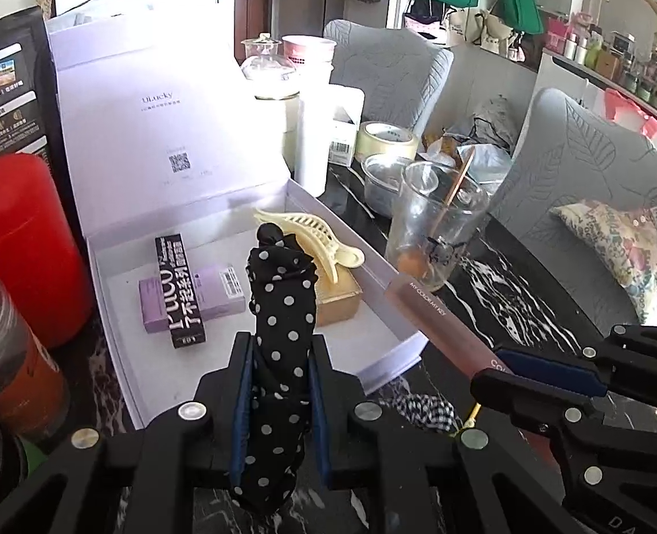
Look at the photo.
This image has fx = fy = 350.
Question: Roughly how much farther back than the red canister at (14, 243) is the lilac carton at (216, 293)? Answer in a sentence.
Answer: Seen from the camera, the lilac carton at (216, 293) lies further off than the red canister at (14, 243) by about 12.7 centimeters.

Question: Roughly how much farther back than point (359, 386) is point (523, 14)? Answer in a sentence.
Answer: Seen from the camera, point (523, 14) lies further off than point (359, 386) by about 151.8 centimeters.

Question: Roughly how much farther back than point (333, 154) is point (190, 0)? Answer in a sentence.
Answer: Seen from the camera, point (190, 0) lies further off than point (333, 154) by about 17.7 centimeters.

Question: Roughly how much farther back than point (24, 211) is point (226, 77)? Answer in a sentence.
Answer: Seen from the camera, point (226, 77) lies further off than point (24, 211) by about 19.7 centimeters.

